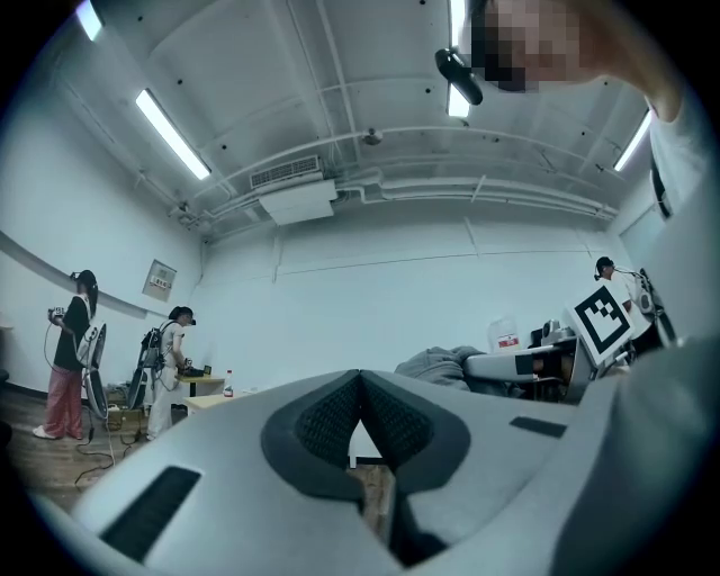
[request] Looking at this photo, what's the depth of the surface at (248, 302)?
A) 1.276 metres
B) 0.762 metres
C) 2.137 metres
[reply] C) 2.137 metres
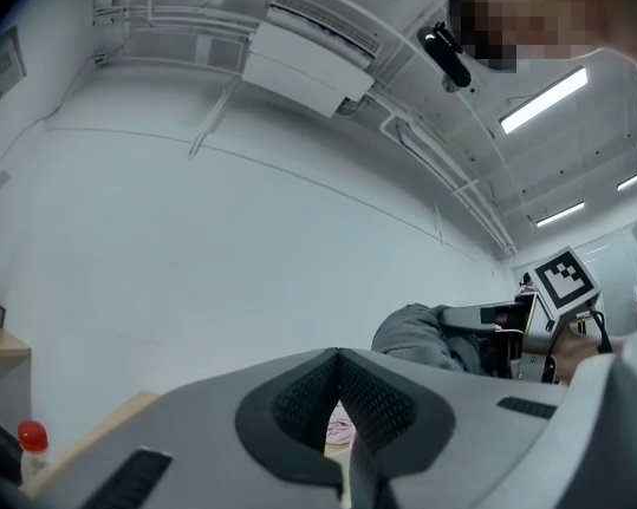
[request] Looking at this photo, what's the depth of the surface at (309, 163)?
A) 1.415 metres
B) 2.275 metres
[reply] A) 1.415 metres
